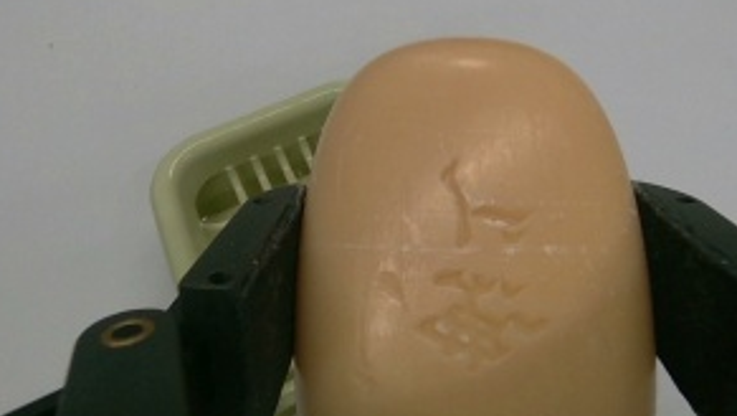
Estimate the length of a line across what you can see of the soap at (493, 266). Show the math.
Physical span ≈ 5.1 cm
Endpoints: (300, 266), (644, 266)
Span in pixels = 644 - 300 = 344 px
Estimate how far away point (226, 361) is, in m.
0.067
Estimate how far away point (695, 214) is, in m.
0.083
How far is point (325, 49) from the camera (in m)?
0.239
